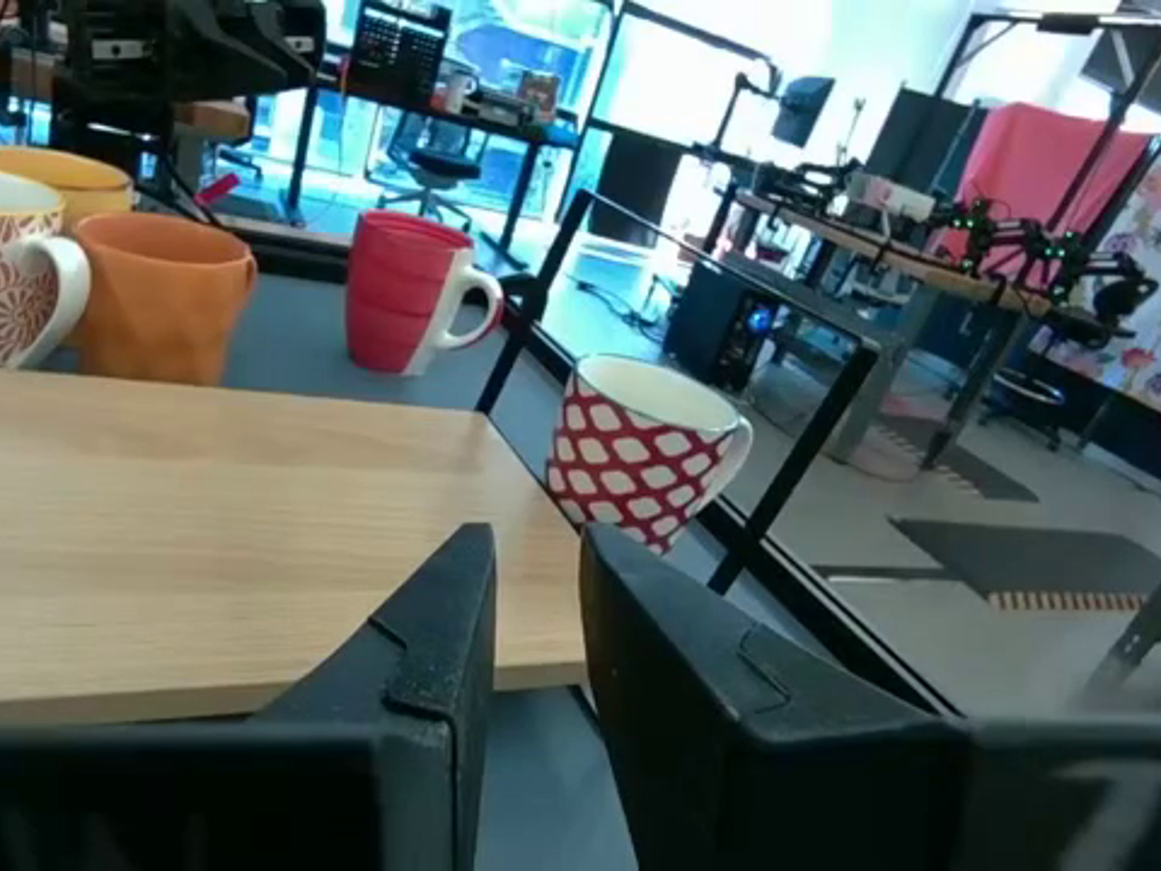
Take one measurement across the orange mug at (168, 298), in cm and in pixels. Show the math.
Physical size ≈ 7.6 cm
Edges: (90, 298), (247, 298)
Size in pixels = 247 - 90 = 157 px
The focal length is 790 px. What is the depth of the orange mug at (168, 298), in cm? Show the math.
Depth = focal length · physical size / size in pixels = 790 · 7.6 / 157 = 38.2 cm
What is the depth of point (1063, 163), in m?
3.254
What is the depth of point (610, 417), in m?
0.356
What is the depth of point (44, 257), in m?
0.358
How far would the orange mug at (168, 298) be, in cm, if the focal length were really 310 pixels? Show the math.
Depth = focal length · physical size / size in pixels = 310 · 7.6 / 157 = 15.0 cm
